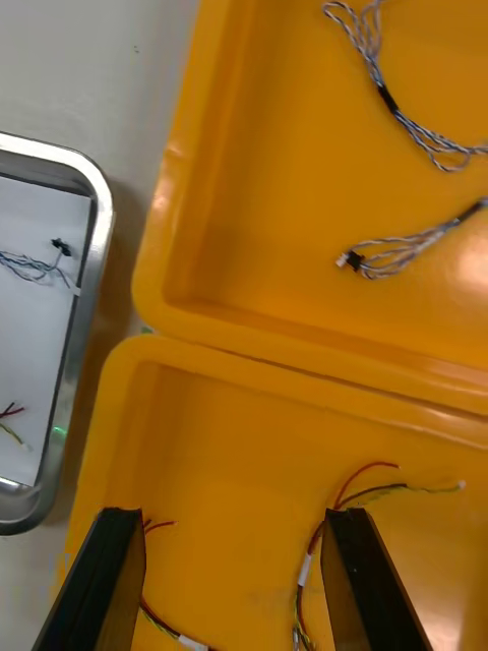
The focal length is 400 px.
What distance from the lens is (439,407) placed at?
211 mm

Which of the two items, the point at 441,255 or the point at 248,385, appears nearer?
the point at 248,385

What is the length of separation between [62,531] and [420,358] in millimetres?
283

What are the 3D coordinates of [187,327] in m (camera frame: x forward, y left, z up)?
(0.214, 0.025, -0.001)

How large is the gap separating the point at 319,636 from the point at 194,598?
3.75 inches

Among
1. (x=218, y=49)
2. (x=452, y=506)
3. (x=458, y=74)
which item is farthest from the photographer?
(x=452, y=506)

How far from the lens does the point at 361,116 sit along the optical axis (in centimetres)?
26.1

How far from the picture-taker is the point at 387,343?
27.1 centimetres

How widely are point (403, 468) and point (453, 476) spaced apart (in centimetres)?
3.6

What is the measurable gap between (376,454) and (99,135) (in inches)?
11.48

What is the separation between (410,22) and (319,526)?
34.3 centimetres

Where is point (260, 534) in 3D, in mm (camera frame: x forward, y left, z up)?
(287, -18, -150)

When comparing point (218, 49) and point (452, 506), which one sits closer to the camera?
point (218, 49)

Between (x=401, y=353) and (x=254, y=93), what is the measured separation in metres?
0.194

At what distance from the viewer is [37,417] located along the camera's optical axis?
28.8 cm

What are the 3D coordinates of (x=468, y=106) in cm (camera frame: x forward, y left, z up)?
(25.7, -15.1, 14.2)

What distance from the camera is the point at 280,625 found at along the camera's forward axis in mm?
291

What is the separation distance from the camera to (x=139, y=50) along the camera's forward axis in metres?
0.267

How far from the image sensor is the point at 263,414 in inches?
11.04

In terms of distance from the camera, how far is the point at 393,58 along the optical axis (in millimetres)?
257

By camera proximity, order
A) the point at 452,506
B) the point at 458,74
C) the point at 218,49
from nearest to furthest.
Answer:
the point at 218,49
the point at 458,74
the point at 452,506

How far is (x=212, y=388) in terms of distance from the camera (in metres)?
0.281

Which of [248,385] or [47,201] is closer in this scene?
[248,385]
